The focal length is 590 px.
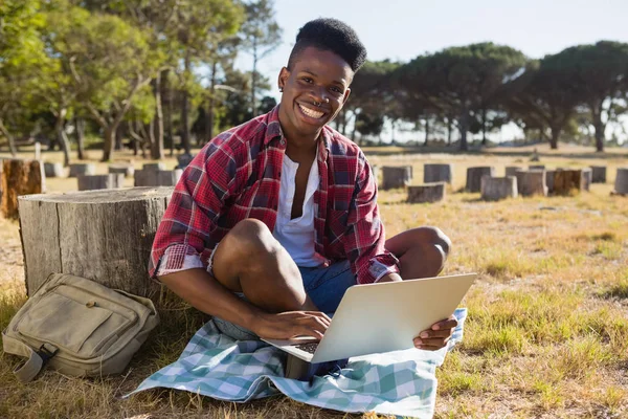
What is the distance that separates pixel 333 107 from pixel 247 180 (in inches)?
19.5

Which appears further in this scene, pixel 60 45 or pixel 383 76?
pixel 383 76

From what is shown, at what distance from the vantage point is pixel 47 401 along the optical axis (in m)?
2.29

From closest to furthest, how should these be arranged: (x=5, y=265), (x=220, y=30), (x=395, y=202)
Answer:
1. (x=5, y=265)
2. (x=395, y=202)
3. (x=220, y=30)

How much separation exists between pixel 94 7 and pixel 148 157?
734 centimetres

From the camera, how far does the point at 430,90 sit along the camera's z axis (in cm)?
3891

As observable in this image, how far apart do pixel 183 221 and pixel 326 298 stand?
0.84 m

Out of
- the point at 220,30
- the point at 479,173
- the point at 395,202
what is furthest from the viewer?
the point at 220,30

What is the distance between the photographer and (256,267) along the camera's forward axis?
2326 mm

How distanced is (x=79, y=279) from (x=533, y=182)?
844cm

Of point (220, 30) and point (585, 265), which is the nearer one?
point (585, 265)

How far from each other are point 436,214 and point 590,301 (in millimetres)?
4144

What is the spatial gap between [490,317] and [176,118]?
1553 inches

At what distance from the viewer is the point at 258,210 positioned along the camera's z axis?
262 cm

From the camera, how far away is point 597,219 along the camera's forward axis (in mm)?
7375

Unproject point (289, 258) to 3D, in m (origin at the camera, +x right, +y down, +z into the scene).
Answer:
(-0.10, 0.20, 2.42)

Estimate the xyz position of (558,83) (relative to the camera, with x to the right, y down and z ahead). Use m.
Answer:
(15.17, -7.83, 36.53)

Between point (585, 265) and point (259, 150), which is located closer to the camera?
point (259, 150)

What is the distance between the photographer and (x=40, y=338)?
2574 mm

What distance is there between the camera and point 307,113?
8.34 ft

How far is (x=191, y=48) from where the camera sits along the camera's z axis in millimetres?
23516

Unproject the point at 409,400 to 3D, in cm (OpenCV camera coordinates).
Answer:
(38, 75, 232)

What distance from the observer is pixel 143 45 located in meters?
20.4
